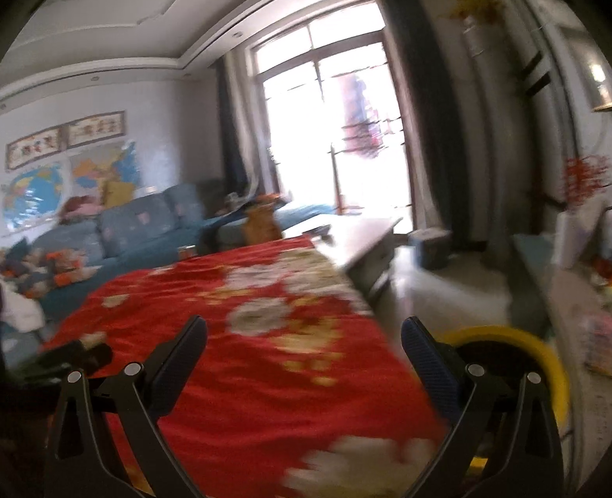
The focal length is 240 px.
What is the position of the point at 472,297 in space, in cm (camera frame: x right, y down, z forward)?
(99.4, 28.4, 116.7)

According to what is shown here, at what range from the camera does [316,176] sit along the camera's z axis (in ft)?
8.523

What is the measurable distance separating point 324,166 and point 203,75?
2391 mm

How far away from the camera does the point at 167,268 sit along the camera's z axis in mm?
737

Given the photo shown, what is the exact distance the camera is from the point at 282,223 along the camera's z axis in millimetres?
1816

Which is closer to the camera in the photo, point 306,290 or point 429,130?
point 306,290

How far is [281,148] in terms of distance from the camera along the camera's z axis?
2702mm

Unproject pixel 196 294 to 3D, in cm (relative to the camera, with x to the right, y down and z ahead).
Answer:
(-24.3, 10.1, 49.2)

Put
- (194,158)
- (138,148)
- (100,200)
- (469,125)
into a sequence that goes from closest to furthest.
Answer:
(469,125) → (100,200) → (138,148) → (194,158)

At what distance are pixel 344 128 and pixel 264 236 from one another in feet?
5.705

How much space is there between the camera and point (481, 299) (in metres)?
1.113

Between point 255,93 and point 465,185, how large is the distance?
2532 millimetres

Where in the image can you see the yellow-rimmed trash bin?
(541,355)

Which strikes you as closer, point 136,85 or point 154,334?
point 154,334

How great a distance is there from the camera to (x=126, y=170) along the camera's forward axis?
221.7 cm

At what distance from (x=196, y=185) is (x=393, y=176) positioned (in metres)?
2.398

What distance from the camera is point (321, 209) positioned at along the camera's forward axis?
2.300 metres

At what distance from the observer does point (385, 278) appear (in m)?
1.502
